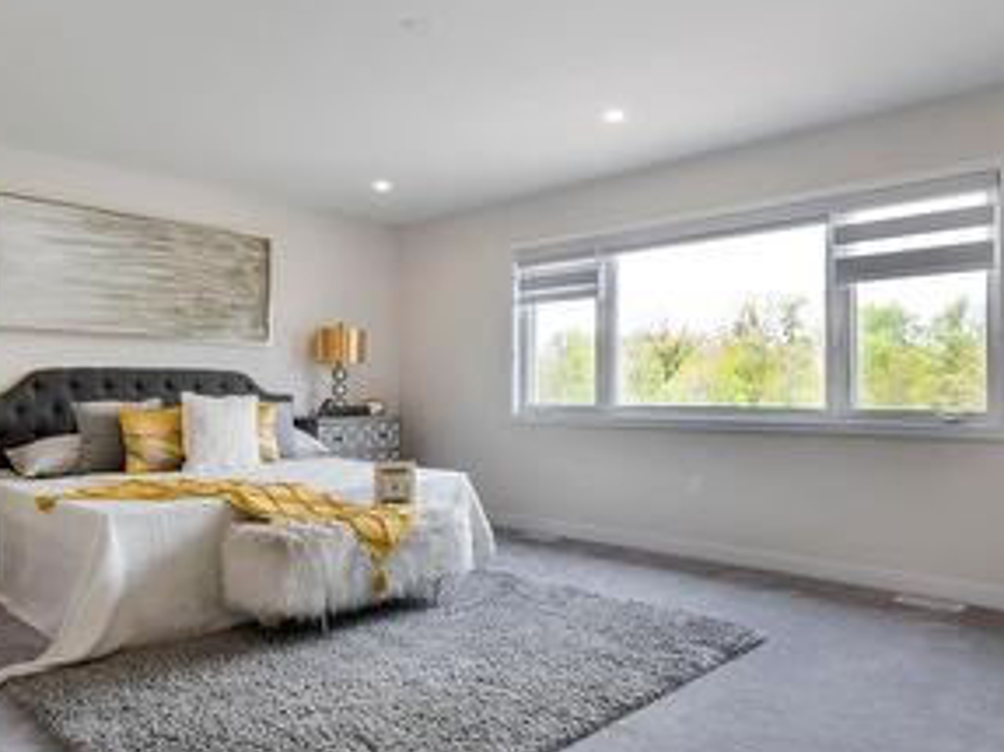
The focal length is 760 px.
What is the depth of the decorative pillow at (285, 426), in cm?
470.9
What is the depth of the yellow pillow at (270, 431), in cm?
451.2
